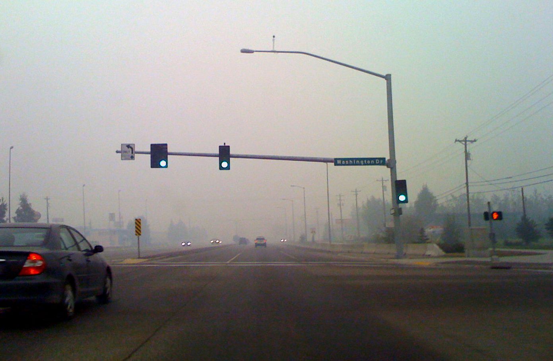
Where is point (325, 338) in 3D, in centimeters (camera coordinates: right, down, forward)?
(75, 239, 857)

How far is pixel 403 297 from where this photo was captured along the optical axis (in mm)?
13461

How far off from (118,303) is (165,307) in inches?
53.7

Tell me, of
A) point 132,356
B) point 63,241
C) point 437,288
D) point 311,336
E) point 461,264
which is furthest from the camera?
point 461,264

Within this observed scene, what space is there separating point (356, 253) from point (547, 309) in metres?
40.9

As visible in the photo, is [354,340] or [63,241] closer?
[354,340]

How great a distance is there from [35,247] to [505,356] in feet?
24.3

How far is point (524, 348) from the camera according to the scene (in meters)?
7.94

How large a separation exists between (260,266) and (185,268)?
3.73m

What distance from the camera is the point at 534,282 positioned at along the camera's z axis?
57.1 ft

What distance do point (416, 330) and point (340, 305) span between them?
2.95 meters

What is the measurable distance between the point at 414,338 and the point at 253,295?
6.00 meters

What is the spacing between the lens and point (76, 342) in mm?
8070

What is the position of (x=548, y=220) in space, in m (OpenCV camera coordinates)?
(29.57, 4.34, 61.47)

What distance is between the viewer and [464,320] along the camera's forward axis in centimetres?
1023

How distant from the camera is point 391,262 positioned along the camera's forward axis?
28.8 metres

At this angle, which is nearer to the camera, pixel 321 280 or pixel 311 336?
pixel 311 336

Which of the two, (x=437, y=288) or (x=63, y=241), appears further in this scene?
(x=437, y=288)

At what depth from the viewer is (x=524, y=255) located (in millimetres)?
38188

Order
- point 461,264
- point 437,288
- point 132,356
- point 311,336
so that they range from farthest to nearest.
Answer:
1. point 461,264
2. point 437,288
3. point 311,336
4. point 132,356

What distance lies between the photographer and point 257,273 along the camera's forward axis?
21.4m

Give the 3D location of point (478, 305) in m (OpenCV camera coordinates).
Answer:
(4.31, 2.67, 12.09)

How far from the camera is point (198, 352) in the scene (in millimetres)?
7582
